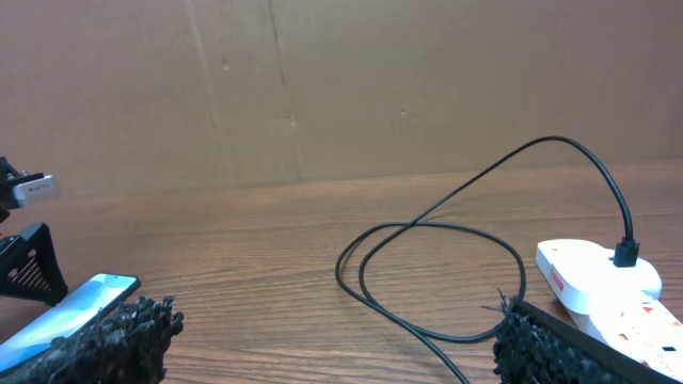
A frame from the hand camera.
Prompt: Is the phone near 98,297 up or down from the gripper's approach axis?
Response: In the gripper's own frame, pointing straight at the phone near 98,297 requires the gripper to move down.

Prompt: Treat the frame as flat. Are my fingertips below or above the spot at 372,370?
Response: In the frame, the fingertips are above the spot at 372,370.

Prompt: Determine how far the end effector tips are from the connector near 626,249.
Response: It measures 0.305 meters.

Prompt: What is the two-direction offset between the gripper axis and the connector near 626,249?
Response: You'd move 0.238 meters to the right and 0.091 meters down.

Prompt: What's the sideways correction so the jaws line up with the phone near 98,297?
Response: Just about 0.279 meters to the left.

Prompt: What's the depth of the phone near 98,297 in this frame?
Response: I'd say 0.396 meters.

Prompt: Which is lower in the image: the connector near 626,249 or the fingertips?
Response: The fingertips are lower in the image.

